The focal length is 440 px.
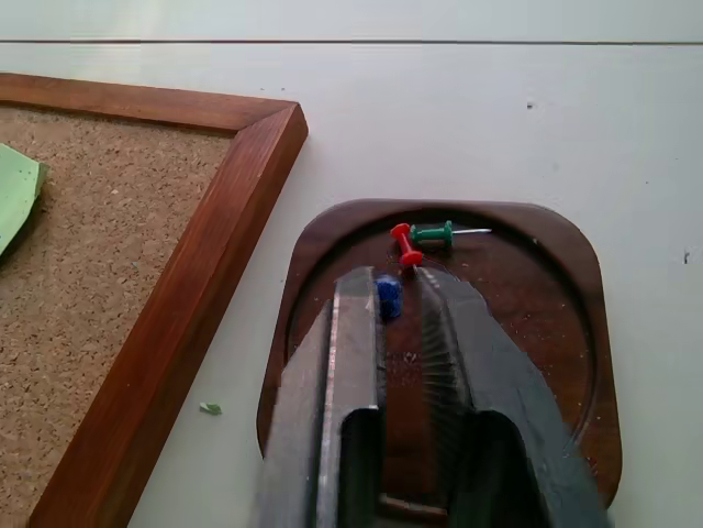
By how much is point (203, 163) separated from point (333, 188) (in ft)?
0.17

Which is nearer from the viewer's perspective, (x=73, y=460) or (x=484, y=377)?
(x=484, y=377)

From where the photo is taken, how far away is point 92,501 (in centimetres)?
10.9

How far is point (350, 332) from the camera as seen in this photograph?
0.238 ft

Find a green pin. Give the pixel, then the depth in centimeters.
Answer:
[433, 233], 13.0 centimeters

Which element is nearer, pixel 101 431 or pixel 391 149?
pixel 101 431

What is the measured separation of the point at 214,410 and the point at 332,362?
0.234ft

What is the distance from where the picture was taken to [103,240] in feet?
0.50

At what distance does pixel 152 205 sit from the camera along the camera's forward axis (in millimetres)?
157

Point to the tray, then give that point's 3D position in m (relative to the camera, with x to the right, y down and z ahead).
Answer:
(528, 330), at (0.050, 0.018, 0.117)

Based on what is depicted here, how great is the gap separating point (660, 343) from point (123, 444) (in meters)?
0.14

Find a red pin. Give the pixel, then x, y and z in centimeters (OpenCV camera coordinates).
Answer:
(404, 242), at (1.7, -0.6, 12.6)

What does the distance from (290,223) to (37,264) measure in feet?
0.30

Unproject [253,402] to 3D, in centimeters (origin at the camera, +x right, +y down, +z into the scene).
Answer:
(-2.6, 3.9, 12.3)

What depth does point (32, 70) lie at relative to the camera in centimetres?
21.2

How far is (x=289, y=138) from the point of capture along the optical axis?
0.16m

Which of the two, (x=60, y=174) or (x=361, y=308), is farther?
(x=60, y=174)

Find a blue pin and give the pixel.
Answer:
(388,296)

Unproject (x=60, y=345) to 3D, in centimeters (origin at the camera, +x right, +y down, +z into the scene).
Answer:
(-8.9, 2.6, 13.4)

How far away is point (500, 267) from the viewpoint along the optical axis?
0.13 meters

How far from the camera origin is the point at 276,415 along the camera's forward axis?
62 millimetres
